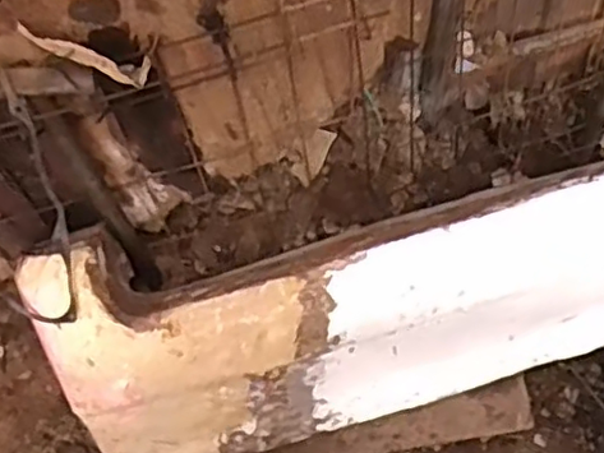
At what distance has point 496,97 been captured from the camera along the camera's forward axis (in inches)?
58.09

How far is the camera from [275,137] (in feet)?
4.178

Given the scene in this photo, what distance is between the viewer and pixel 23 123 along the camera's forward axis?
0.970 metres

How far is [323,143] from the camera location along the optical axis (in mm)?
1343

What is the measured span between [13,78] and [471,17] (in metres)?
0.747

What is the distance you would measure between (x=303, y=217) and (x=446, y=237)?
356mm

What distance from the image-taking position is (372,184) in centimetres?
143.6

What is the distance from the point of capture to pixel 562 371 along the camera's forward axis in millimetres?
1432

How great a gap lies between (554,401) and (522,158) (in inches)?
18.43

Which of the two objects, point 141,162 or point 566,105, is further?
point 566,105

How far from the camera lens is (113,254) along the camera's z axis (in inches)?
50.49

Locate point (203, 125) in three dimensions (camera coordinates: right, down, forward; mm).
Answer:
(-147, -151, 1195)

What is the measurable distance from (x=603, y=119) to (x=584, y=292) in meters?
0.322

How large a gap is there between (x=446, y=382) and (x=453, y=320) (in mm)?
125

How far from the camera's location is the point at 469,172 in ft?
5.004

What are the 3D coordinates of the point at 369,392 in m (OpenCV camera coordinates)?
(0.111, 0.271, 1.274)

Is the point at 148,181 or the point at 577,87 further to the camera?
the point at 577,87

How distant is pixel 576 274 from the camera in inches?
49.21

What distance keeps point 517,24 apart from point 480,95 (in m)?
0.140

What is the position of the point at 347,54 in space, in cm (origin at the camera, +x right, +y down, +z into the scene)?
(7.1, -26.3, 121.2)
